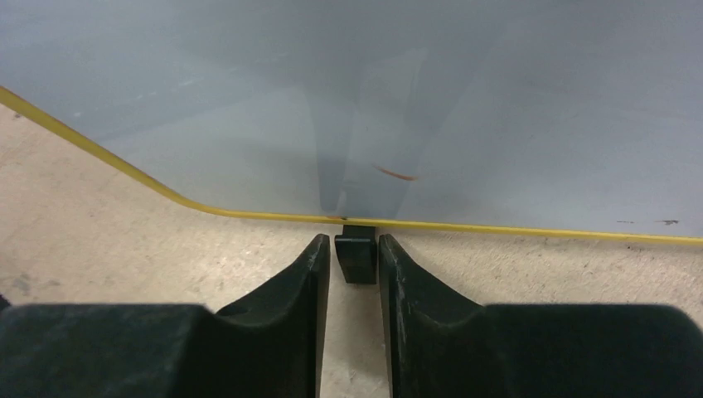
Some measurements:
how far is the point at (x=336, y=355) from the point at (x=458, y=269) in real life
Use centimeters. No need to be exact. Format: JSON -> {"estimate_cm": 6}
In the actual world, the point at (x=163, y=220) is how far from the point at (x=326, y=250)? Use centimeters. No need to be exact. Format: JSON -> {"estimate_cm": 10}
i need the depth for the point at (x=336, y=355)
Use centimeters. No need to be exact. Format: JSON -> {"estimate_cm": 16}
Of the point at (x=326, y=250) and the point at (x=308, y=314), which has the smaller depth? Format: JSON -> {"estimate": "point at (x=308, y=314)"}
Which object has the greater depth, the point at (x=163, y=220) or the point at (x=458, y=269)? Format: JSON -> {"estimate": "point at (x=163, y=220)"}
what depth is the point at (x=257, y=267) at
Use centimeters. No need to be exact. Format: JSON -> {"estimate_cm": 17}
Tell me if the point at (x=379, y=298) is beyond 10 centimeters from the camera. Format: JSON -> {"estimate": true}
